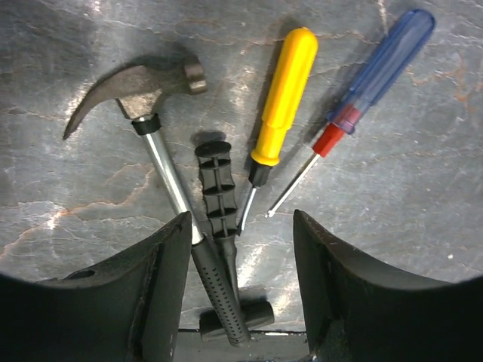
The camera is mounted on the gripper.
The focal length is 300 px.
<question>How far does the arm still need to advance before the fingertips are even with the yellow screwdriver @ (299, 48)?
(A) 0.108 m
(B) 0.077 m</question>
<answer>B</answer>
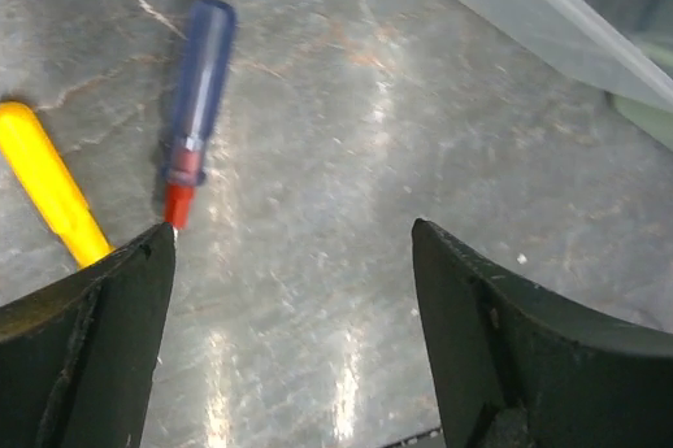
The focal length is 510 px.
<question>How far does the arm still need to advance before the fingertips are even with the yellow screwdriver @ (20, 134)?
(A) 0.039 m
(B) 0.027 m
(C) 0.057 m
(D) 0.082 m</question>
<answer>C</answer>
